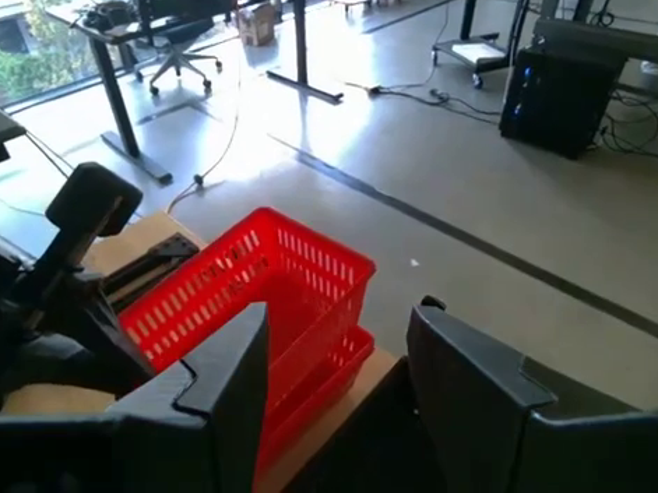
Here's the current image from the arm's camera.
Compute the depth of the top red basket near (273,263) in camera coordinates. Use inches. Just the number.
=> 15
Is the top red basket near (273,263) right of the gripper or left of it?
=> left
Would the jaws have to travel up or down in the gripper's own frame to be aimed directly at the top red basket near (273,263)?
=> down
